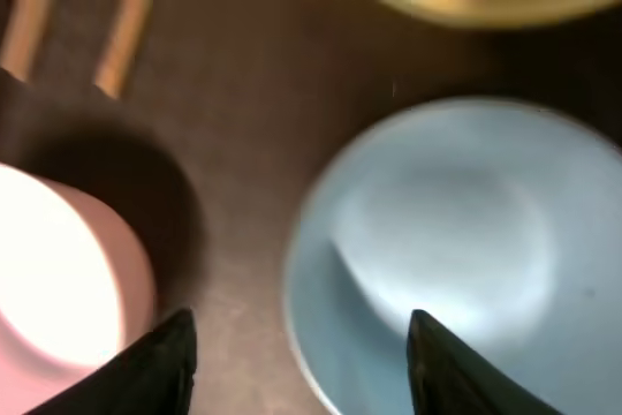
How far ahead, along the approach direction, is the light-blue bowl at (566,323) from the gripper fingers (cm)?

Around 4.2 cm.

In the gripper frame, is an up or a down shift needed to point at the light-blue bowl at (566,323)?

Down.

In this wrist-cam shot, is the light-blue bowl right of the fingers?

Yes.

